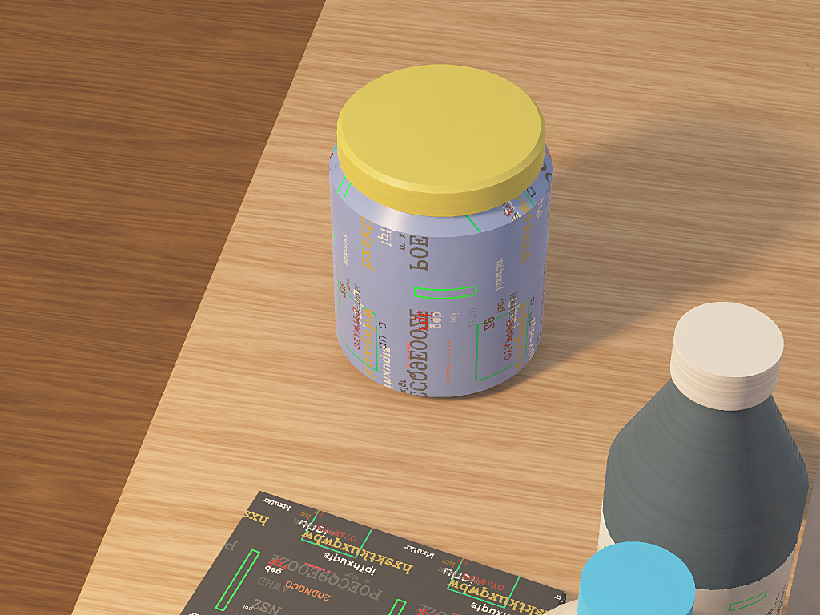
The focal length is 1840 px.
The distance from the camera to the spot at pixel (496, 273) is 700 mm.
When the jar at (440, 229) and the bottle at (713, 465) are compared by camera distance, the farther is the jar.
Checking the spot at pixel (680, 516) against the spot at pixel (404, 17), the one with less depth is the spot at pixel (680, 516).
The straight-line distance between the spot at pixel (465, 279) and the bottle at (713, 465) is 197 mm.
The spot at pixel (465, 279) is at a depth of 696 mm.
